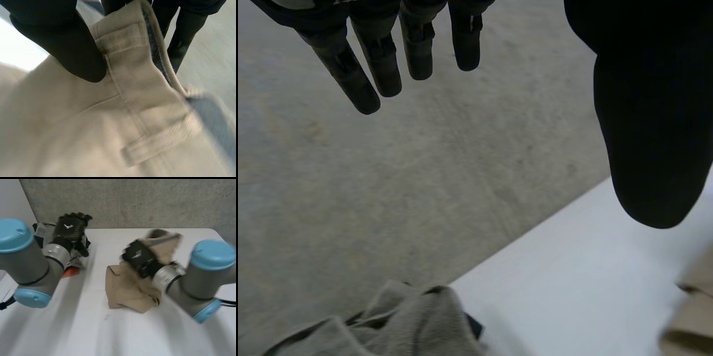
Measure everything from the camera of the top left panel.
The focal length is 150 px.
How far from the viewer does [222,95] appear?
20.49 inches

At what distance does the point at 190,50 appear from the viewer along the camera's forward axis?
2.113ft
